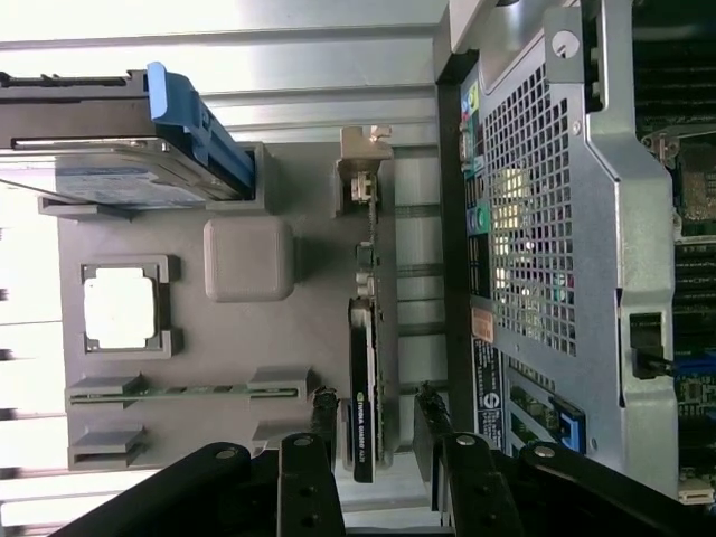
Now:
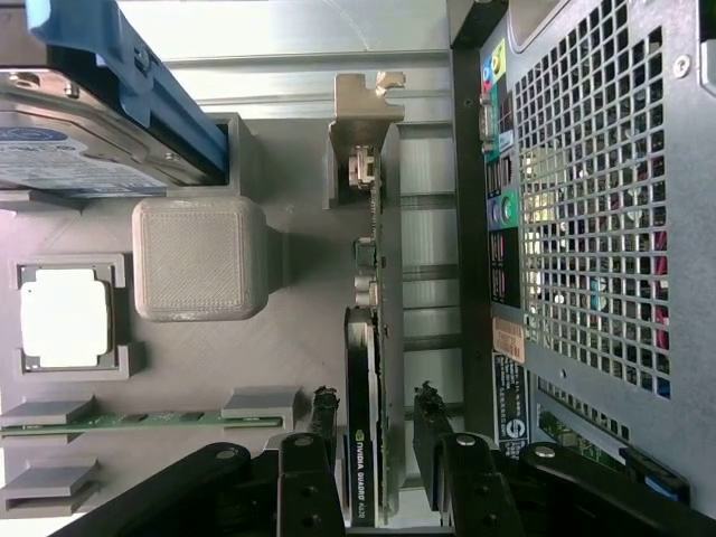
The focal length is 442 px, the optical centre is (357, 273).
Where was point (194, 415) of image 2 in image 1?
[224, 388]
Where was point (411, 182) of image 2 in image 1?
[404, 194]
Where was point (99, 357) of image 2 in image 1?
[146, 340]
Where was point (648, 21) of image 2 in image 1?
[560, 92]
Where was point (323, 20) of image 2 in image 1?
[330, 60]
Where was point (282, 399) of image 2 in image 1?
[297, 375]
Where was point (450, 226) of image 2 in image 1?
[436, 232]
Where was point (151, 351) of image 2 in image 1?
[188, 336]
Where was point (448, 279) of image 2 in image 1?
[435, 276]
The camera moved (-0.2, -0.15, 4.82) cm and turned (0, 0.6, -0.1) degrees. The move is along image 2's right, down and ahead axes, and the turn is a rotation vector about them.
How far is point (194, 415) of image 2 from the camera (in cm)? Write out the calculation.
Match in image 1: (224, 388)
Lens distortion: small
Without the rotation = (224, 388) rotated by (0, -0.6, 0.1) degrees = (219, 388)
Shift in y = 388 - 415 = -27 px
Pixels from centre = 388 - 273 = 115 px
Depth = (focal length · move down - pixels from centre · move ahead) / shift = (442 · (-0.15) - 115 · 4.82) / (-27) = (-66.3 - 554.3) / (-27) = -620.6 / (-27) = 23.0 cm
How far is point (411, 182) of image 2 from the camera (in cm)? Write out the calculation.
Match in image 1: (404, 194)
Lens distortion: small
Without the rotation = (404, 194) rotated by (0, -0.6, 0.1) degrees = (399, 194)
Shift in x = 399 - 411 = -12 px
Pixels from centre = 399 - 357 = 42 px
Depth = (focal length · move right - pixels from centre · move ahead) / shift = (442 · (-0.2) - 42 · 4.82) / (-12) = (-88.4 - 202.44) / (-12) = -290.84 / (-12) = 24.2 cm
